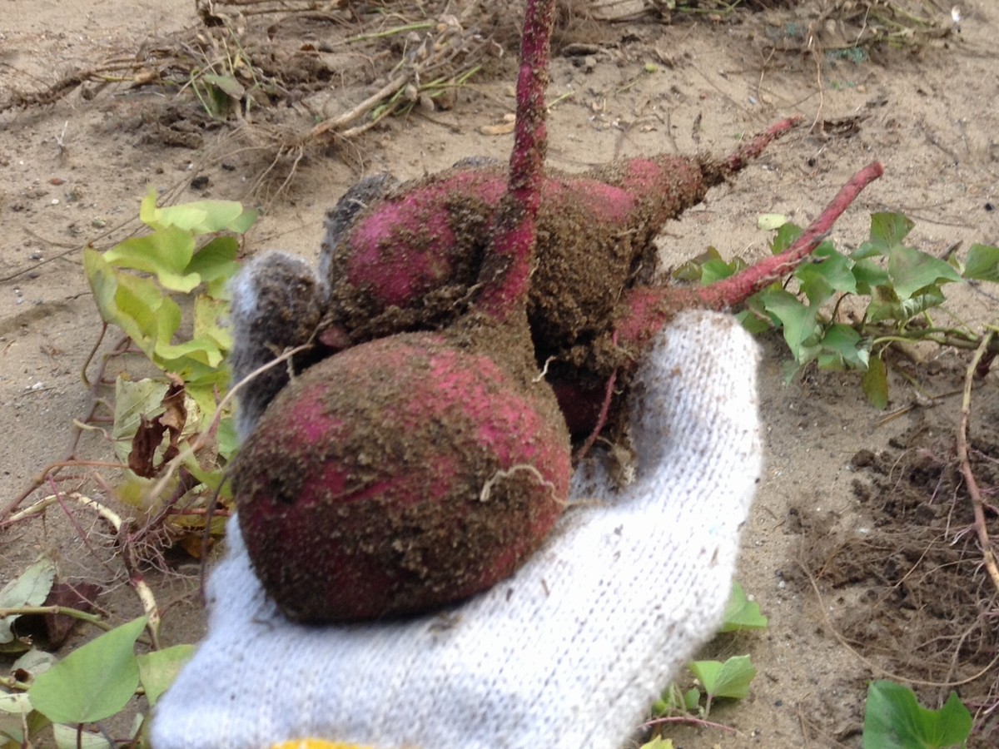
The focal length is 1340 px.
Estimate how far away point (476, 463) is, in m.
0.353
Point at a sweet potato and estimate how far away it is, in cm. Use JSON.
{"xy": [451, 231], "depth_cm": 39.5}
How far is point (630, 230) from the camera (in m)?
0.417
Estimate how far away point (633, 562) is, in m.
0.371
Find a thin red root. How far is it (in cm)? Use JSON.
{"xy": [736, 286], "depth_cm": 44.5}
